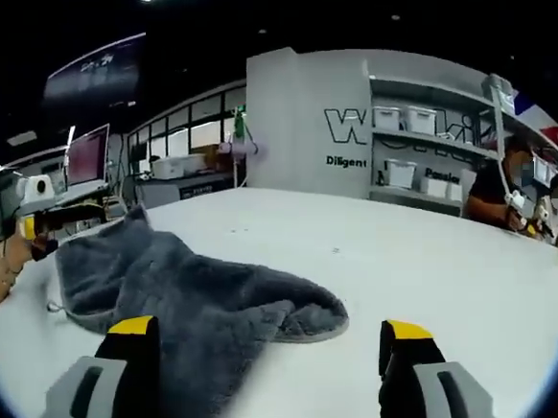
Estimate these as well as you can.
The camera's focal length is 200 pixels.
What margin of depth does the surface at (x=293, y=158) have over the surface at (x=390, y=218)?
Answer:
About 209.4 centimetres
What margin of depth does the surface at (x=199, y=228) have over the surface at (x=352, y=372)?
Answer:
About 35.1 centimetres
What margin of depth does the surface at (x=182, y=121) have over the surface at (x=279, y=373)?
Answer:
About 405.7 centimetres
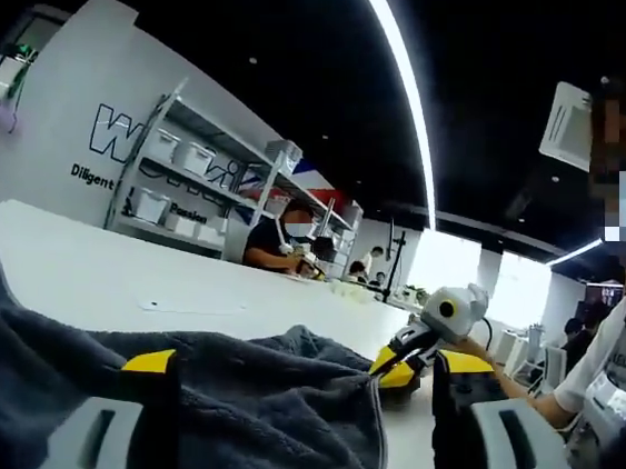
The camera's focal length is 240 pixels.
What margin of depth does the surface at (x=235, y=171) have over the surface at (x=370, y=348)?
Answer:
About 251.6 centimetres
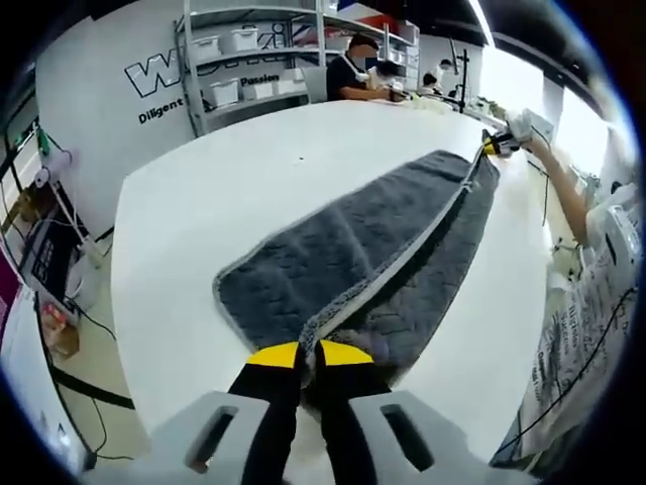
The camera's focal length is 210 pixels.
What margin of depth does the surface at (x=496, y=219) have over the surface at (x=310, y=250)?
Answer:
About 5.0 centimetres
